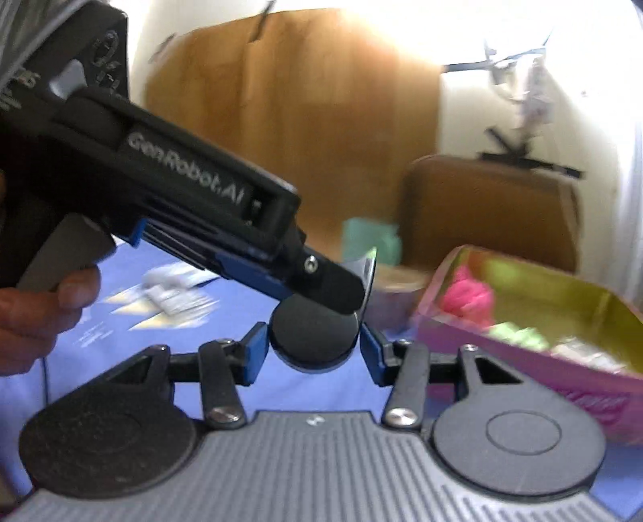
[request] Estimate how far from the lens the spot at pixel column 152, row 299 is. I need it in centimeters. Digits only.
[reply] 30.9
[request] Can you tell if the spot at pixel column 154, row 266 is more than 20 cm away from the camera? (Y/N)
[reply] Y
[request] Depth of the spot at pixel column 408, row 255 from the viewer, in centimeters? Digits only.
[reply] 50.6
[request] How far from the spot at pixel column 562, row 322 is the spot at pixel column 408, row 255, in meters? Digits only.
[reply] 0.298
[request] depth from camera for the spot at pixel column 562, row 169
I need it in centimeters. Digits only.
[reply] 39.0
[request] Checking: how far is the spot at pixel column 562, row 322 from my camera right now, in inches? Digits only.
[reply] 13.2
